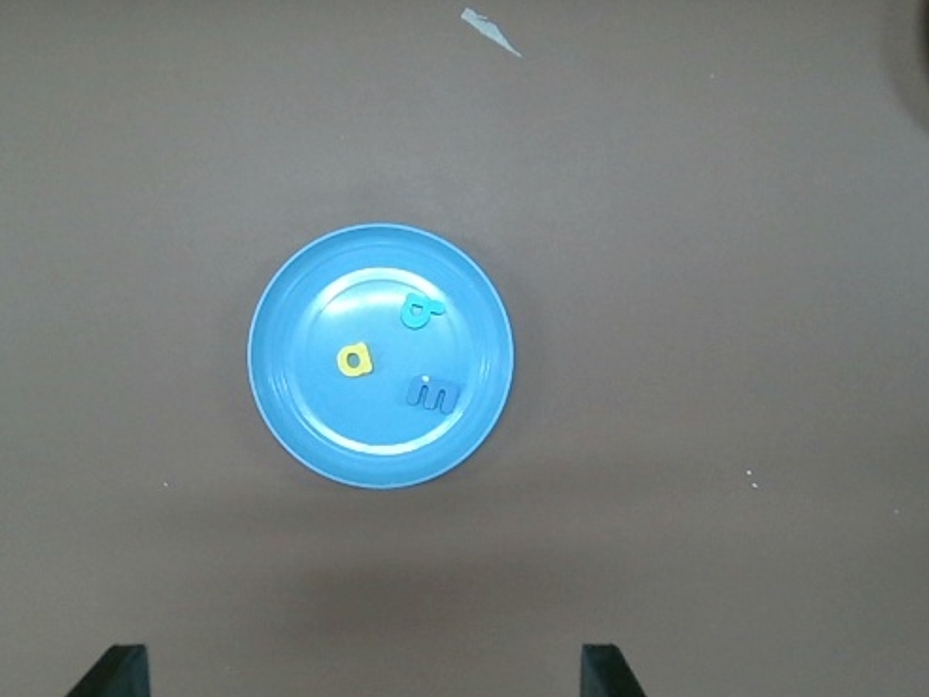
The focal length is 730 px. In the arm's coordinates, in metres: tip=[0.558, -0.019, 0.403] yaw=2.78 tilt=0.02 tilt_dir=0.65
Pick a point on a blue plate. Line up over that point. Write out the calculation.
Blue plate: pixel (380, 337)
Spot straight below the gripper: (406, 410)
Gap right in the picture ≈ -0.018 m
Gap up in the picture ≈ 0.056 m
Picture right, in the arm's axes = (cos(yaw), sin(yaw)) = (cos(2.78), sin(2.78)) = (-0.935, 0.354)
Picture up, in the arm's axes = (-sin(yaw), cos(yaw)) = (-0.354, -0.935)
Move = gap right · picture right + gap up · picture up = -0.018 · (-0.935, 0.354) + 0.056 · (-0.354, -0.935) = (-0.003, -0.059) m
New position = tip + move = (0.558, -0.019) + (-0.003, -0.059) = (0.555, -0.078) m
Distance to move = √((-0.003)² + (-0.059)²) = 0.059 m
Lined up before the move (within 0.02 m)? 0.059 ≥ 0.02, so no
